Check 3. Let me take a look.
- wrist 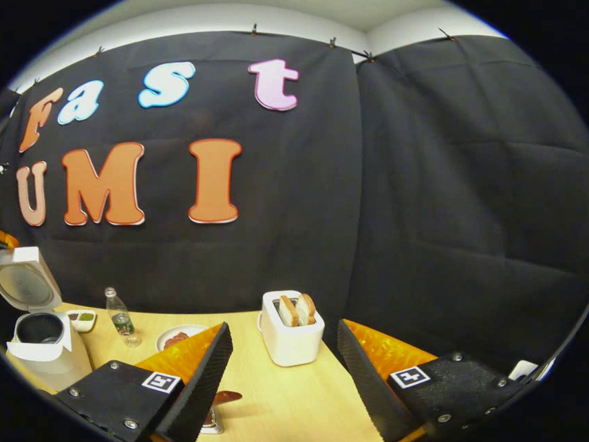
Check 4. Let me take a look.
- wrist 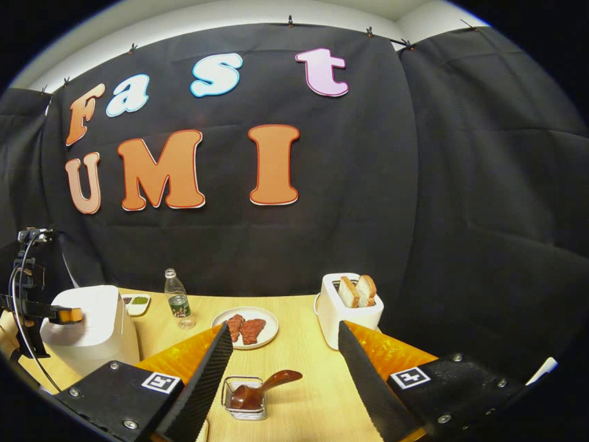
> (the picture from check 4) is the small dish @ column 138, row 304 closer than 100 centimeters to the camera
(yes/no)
yes
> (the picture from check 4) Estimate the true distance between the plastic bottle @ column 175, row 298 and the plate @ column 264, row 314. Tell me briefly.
28.3 centimeters
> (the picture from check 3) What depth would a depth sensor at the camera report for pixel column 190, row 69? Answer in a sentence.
It's about 53.7 centimeters away.
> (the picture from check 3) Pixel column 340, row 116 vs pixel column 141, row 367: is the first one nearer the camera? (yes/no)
no
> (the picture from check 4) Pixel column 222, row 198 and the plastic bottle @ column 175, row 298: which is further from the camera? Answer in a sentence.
The farther one is pixel column 222, row 198.
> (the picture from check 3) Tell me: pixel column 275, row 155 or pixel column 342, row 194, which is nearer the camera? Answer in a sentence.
Pixel column 275, row 155 is closer.
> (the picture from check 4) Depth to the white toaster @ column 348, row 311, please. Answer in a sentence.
It's about 43.8 centimeters away.
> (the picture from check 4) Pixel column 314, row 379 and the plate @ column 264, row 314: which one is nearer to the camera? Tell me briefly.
Looks like pixel column 314, row 379.
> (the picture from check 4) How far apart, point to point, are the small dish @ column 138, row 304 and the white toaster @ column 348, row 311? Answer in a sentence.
That's roughly 74.7 centimeters.
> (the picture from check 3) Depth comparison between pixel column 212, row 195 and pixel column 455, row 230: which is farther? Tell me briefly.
Pixel column 212, row 195, I'd say.
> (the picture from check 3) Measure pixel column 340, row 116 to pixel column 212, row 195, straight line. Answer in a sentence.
That's roughly 58.9 centimeters.
